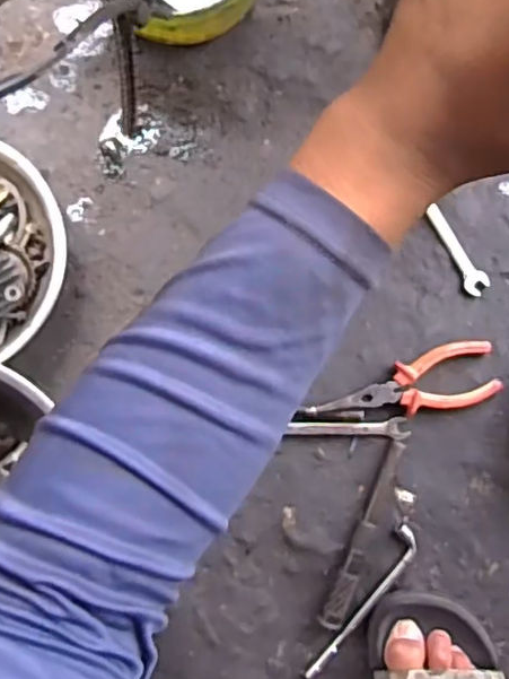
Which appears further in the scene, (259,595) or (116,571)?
(259,595)

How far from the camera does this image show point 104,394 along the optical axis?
25.3 centimetres

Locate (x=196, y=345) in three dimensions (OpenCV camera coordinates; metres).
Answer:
(-0.021, 0.002, 0.246)

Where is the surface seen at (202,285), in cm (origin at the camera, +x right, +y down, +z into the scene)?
(-1.9, -2.0, 25.0)

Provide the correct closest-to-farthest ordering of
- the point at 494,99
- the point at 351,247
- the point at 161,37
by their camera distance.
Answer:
the point at 494,99 → the point at 351,247 → the point at 161,37

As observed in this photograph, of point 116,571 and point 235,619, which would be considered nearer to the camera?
point 116,571

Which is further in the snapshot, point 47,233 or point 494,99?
point 47,233

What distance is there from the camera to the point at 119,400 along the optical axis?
250 millimetres

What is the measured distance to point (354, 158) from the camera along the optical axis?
0.775 feet

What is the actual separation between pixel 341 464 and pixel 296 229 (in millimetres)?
394

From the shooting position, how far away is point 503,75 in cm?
19.4

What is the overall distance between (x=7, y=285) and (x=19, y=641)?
1.351 feet

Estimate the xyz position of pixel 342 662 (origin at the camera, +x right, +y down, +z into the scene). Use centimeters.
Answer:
(7.9, 28.4, 59.9)

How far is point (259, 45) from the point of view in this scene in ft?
1.998

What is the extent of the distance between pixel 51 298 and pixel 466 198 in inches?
14.96

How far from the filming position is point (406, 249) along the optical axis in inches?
23.58

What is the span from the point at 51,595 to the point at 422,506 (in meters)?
0.421

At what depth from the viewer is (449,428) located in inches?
23.20

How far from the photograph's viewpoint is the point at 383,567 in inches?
23.26

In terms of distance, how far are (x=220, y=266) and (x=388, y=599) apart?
0.438 m

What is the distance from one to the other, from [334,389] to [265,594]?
0.624 ft

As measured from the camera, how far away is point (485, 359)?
585mm

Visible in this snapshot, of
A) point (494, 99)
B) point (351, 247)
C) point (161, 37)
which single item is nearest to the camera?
point (494, 99)
